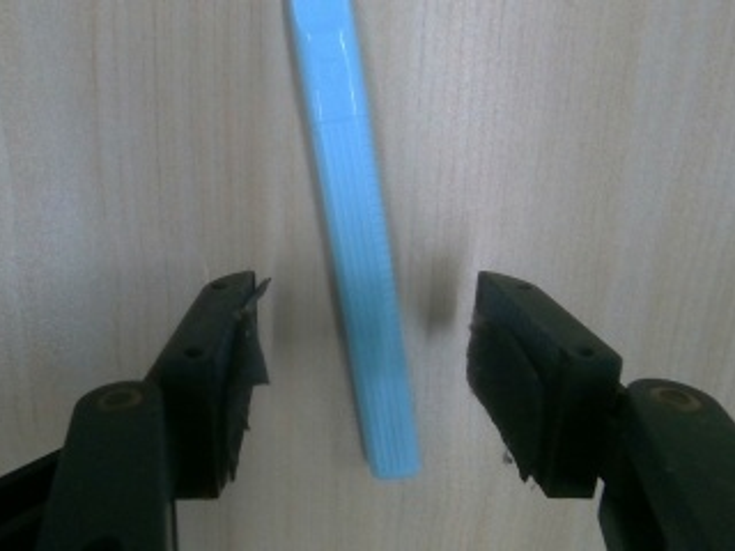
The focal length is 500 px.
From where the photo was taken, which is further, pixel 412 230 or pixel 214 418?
pixel 412 230

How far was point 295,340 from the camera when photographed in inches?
4.86

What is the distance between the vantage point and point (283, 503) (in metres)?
0.135

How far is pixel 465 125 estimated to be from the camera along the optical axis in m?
0.116

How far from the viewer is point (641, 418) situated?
0.065 meters

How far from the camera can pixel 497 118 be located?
0.384 feet

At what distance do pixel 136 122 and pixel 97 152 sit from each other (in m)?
0.011

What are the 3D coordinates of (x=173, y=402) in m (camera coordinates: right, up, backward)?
(-0.027, -0.017, -0.066)

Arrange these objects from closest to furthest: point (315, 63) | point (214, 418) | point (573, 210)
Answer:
point (214, 418) < point (315, 63) < point (573, 210)

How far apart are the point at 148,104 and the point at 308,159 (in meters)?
0.037

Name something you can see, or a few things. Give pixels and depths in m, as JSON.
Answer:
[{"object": "blue handle", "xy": [357, 251], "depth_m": 0.112}]

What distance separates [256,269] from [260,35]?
0.052 m

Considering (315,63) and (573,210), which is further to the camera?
(573,210)

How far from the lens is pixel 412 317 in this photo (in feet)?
0.414

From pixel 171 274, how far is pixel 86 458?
68 mm

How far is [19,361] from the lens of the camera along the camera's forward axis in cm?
11.6

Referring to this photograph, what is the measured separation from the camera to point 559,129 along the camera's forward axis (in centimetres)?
12.0

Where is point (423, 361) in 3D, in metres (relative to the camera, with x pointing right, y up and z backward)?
(0.014, -0.022, -0.129)
